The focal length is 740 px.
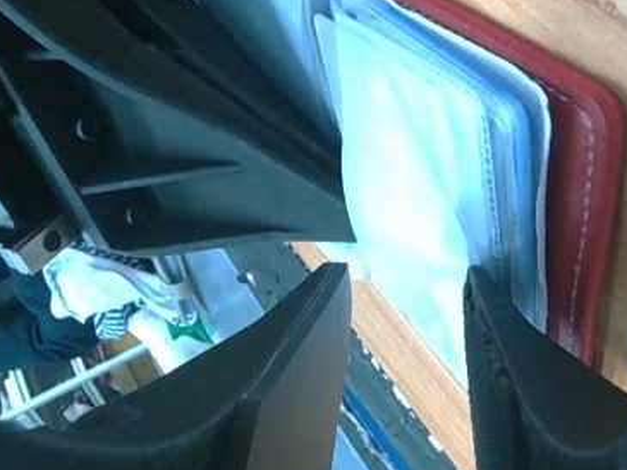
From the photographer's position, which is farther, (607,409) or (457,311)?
(457,311)

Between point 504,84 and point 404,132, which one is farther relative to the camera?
point 404,132

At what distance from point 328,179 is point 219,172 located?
1.11 inches

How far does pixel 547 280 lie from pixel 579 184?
27 millimetres

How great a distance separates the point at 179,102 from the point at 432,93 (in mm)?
73

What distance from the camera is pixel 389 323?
258mm

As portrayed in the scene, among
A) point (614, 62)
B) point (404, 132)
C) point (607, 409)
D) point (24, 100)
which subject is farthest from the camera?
point (24, 100)

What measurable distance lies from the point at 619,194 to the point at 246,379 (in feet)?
0.209

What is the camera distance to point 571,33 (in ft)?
0.341

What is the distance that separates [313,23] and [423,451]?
0.191m

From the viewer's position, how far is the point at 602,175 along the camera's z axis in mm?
108

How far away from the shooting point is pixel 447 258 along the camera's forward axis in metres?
0.158

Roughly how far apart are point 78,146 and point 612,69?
15.0 cm

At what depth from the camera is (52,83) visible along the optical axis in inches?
7.87

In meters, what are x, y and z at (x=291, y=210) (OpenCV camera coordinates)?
(-0.005, -0.007, 0.197)

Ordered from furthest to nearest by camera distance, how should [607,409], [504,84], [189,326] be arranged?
[189,326] > [504,84] > [607,409]

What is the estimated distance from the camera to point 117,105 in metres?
0.203

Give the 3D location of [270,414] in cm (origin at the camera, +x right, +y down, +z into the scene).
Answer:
(-0.4, 1.9, 8.4)

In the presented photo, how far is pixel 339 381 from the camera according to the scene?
0.134m

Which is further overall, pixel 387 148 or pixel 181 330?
pixel 181 330

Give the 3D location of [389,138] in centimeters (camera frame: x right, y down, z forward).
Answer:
(1.7, -2.1, 15.8)

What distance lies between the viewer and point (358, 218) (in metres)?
0.185

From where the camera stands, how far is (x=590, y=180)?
11.1 centimetres
